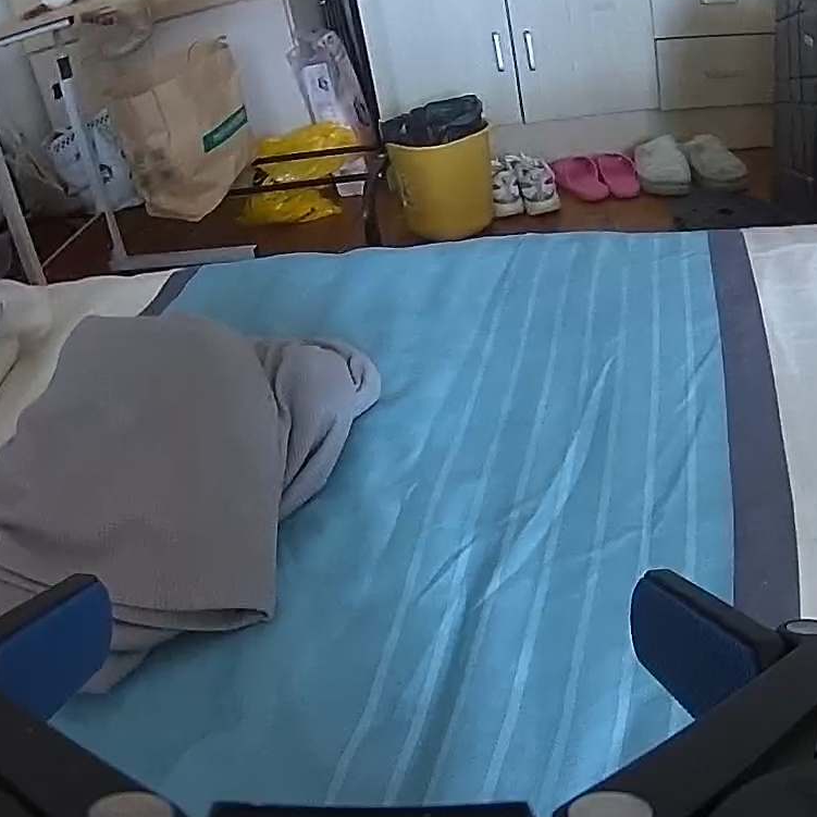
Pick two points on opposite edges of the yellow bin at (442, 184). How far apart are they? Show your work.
Physical size ≈ 20.1 cm
Edges: (399, 195), (490, 180)
Size in pixels = √((490 - 399)² + (195 - 180)²) = 92 px
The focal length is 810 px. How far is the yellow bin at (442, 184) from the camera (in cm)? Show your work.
Depth = focal length · physical size / size in pixels = 810 · 20.1 / 92 = 177.0 cm
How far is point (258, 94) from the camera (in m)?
2.04
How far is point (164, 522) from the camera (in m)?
0.44
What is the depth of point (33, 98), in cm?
187.5
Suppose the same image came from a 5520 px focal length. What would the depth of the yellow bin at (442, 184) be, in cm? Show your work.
Depth = focal length · physical size / size in pixels = 5520 · 20.1 / 92 = 1206.0 cm
